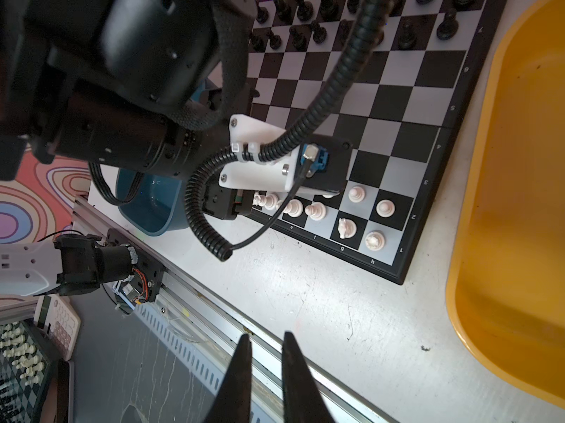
(1) For the log: distance between the spot at pixel (x=39, y=135) and the spot at pixel (x=320, y=268) in cm? No need to be exact. Just the number.
Solution: 27
(2) Please determine whether the spot at pixel (x=116, y=360) is closer to the camera than the spot at pixel (x=89, y=160).
Solution: No
(3) How far is the spot at pixel (x=37, y=200) beyond the spot at pixel (x=206, y=231) as seen from the camera in cm? No need to be exact. Just the number.
Solution: 41
(4) Seen from the camera, which is farther off, the spot at pixel (x=39, y=135) or the spot at pixel (x=320, y=268)?
Solution: spot at pixel (x=320, y=268)
